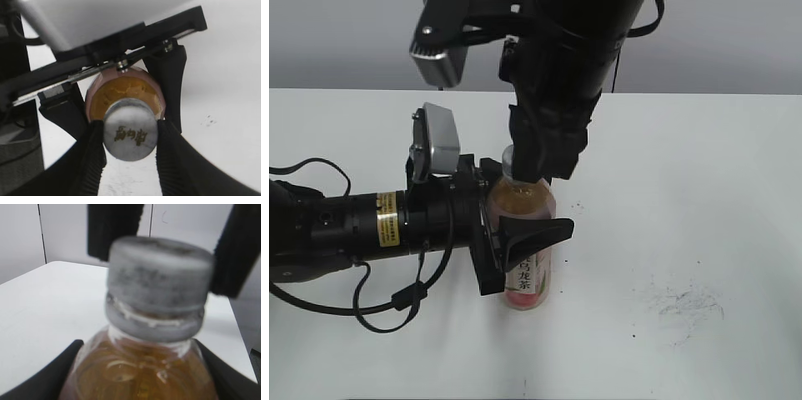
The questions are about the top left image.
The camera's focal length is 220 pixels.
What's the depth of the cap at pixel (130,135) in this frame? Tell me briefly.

Maybe 110 millimetres.

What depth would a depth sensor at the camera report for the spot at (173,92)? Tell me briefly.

About 165 millimetres from the camera.

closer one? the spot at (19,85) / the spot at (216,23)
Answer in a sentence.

The nearer one is the spot at (19,85).

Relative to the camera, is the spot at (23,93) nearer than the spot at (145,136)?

no

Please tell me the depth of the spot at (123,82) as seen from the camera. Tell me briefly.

Somewhere near 147 millimetres.

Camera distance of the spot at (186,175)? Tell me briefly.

72 millimetres.

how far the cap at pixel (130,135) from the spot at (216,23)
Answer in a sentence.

I'd say 275 millimetres.

